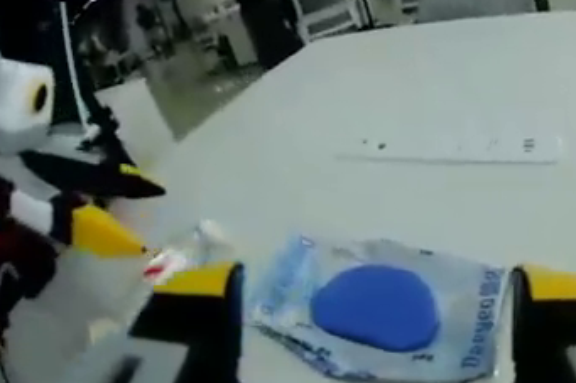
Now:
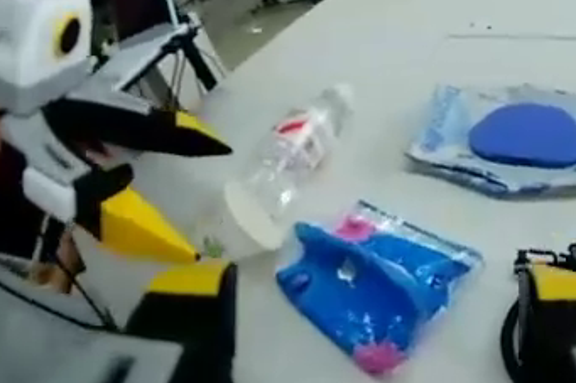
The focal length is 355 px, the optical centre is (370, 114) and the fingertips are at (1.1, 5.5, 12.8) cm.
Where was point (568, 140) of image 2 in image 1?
[414, 321]
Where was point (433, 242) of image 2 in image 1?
out of view
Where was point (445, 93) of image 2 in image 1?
[298, 245]
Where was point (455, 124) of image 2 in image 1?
[302, 283]
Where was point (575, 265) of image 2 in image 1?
out of view
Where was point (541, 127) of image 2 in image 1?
[388, 299]
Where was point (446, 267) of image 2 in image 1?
out of view
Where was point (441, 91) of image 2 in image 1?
[295, 243]
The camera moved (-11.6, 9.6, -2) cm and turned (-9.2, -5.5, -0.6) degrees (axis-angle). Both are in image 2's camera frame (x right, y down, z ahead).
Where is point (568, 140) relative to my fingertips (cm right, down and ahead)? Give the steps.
In image 1: (414, 321)
Lens distortion: too large to triangulate
Depth ≈ 27.5 cm
Right of the camera ≈ 17.2 cm
Down from the camera ≈ 2.3 cm
Offset = (right, down, depth) − fingertips = (17.2, 2.3, 27.5) − (1.1, 5.5, 12.8) = (16.1, -3.2, 14.7) cm
Would the fingertips close on that exact spot? no
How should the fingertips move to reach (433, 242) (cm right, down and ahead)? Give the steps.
In image 1: out of view, so can't triangulate
Depth ≈ 25.4 cm
Right of the camera ≈ 4.7 cm
Down from the camera ≈ 9.7 cm
Offset = (right, down, depth) − fingertips = (4.7, 9.7, 25.4) − (1.1, 5.5, 12.8) = (3.6, 4.2, 12.6) cm
Would the fingertips close on that exact spot? no
